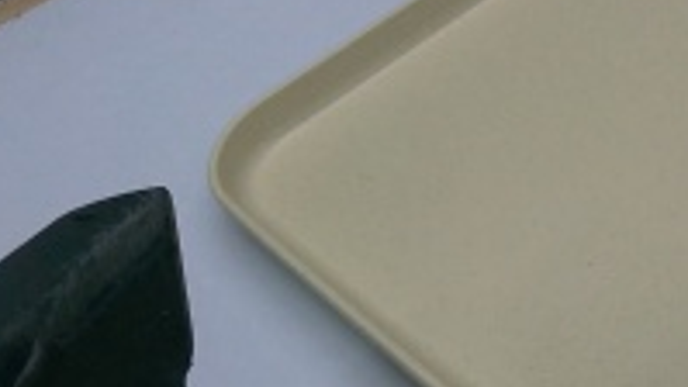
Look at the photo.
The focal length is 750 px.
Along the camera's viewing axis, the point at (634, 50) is 22.9 centimeters out.
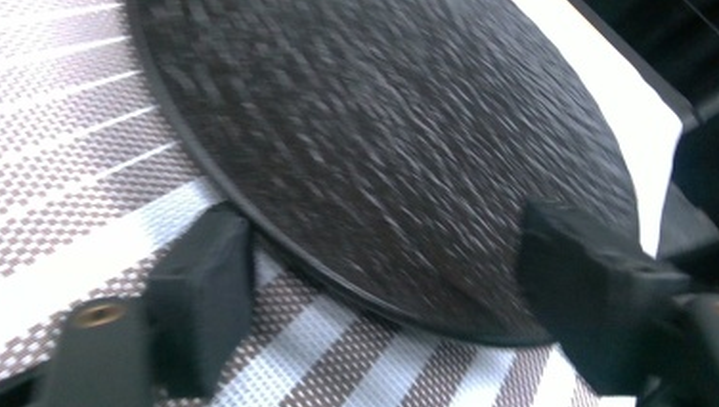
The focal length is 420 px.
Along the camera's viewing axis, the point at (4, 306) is 7.9 centimeters out.
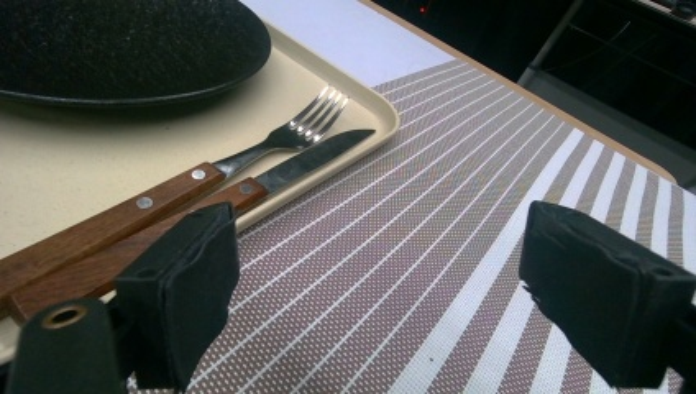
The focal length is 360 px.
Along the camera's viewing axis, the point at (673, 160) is 135.5 centimeters out.
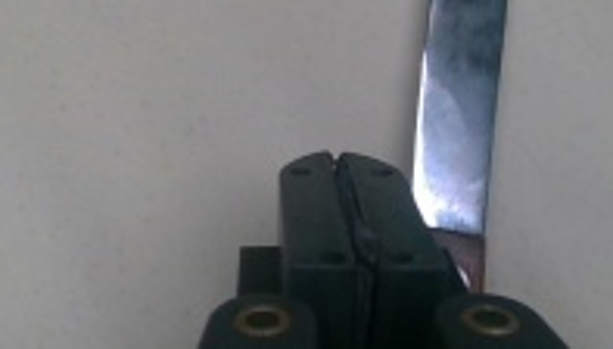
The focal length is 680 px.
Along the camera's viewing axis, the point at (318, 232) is 8.0 centimeters out.
